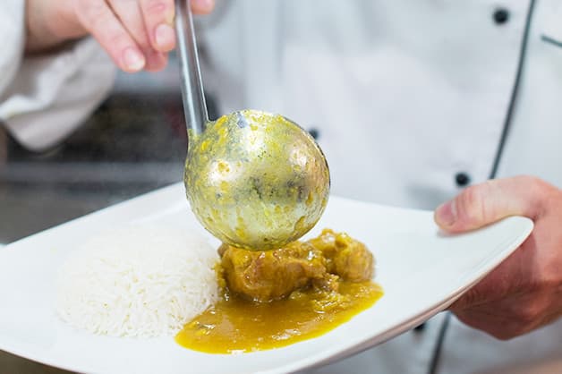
**Question:** The meat piece @ (295, 267) — depth? (Unit: inches) Digits only.
**Answer:** 22.1

**Question:** From the camera, how far is the yellow curry sauce @ (286, 310)? (Unit: inches) Digits only.
**Answer:** 21.7

**Question:** What's the camera's distance to the white rice @ (137, 282)? (Unit: inches) Digits only.
**Answer:** 22.3

**Question:** What is the depth value of the spot at pixel (353, 53)? (Unit: inches) Digits only.
**Answer:** 30.5

**Question:** Judging by depth only, is the spot at pixel (399, 182) nearer to the viewer than the spot at pixel (279, 308)?
**Answer:** Nope

